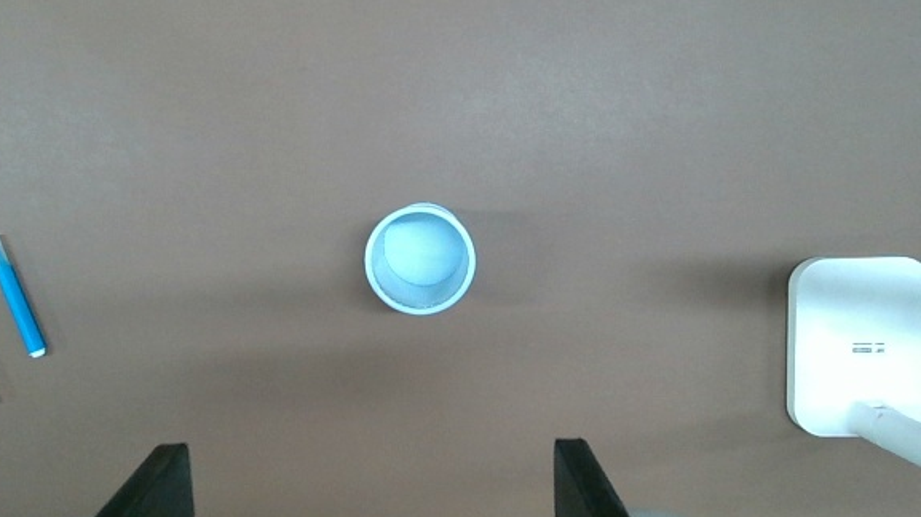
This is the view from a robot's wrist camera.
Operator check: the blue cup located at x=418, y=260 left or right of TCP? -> Looks like right.
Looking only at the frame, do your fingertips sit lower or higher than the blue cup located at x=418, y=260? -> The fingertips are lower in the frame.
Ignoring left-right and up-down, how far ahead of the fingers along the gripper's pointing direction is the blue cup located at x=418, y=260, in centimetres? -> Around 42.0 centimetres to go.
